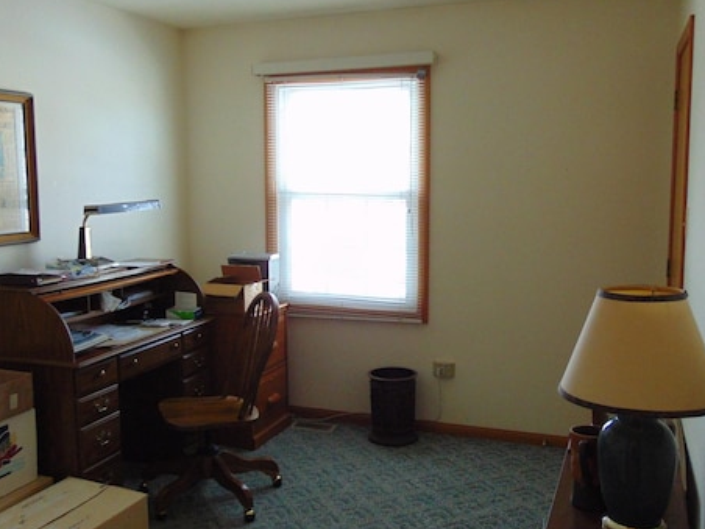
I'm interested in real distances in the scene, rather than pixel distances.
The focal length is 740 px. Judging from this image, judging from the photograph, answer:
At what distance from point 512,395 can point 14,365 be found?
8.61 ft

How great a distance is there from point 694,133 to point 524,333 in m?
1.64

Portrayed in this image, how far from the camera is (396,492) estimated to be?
3.54 m

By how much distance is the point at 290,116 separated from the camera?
4418mm

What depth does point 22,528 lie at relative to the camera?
2.58 metres

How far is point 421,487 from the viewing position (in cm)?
359

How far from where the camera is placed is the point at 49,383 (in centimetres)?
299

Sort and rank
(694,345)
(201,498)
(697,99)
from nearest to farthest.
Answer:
(694,345)
(697,99)
(201,498)

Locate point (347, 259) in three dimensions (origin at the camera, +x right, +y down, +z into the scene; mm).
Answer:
(-35, -28, 4441)

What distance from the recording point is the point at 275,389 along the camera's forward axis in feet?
14.2

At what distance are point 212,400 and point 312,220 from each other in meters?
1.41

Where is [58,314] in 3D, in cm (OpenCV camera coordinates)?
(-121, 21, 298)

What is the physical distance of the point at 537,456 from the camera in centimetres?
400

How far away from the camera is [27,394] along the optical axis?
2885 mm

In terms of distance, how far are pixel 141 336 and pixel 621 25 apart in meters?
2.85

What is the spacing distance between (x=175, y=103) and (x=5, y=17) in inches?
55.4

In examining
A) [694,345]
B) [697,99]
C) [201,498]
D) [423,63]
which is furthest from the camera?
[423,63]

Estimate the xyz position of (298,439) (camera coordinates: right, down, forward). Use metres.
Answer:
(-0.31, 1.00, 4.22)

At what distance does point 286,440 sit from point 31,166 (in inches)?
79.3

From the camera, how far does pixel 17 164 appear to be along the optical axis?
3.33m

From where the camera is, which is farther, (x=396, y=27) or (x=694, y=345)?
(x=396, y=27)

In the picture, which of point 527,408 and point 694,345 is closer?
point 694,345

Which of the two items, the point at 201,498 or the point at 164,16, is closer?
the point at 201,498
